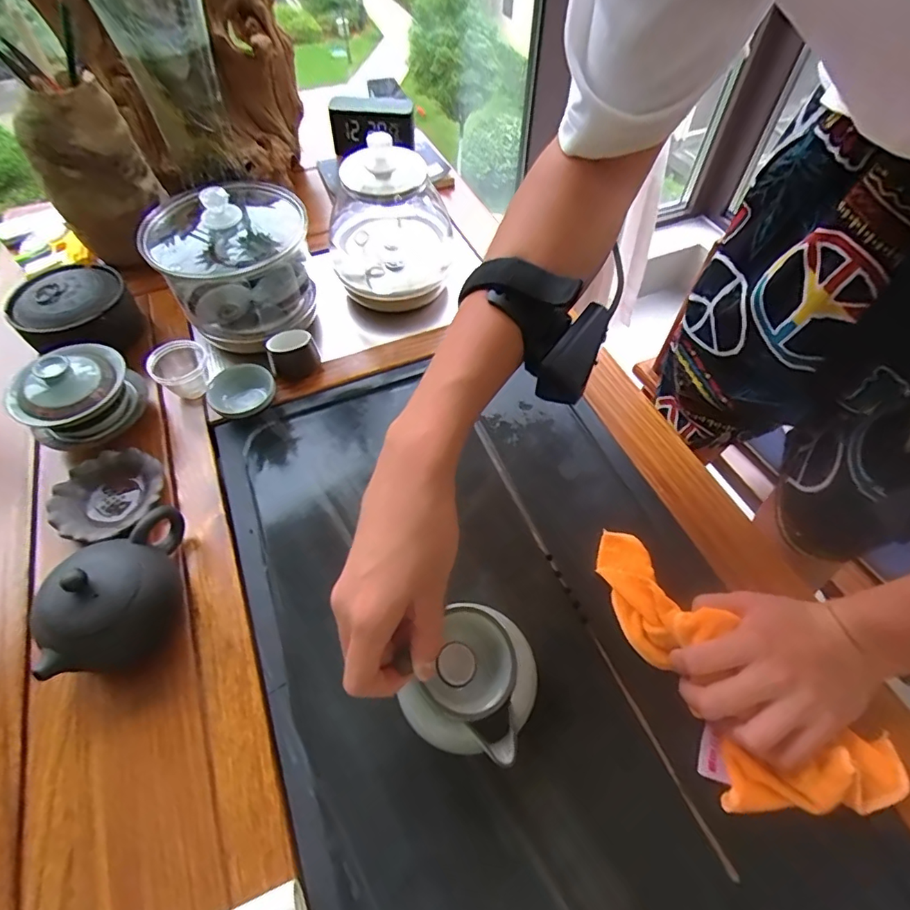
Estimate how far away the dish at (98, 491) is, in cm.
45.3
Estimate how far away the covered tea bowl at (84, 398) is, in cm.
47.0
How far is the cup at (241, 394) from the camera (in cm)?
51.2
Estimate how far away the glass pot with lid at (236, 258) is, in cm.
54.8
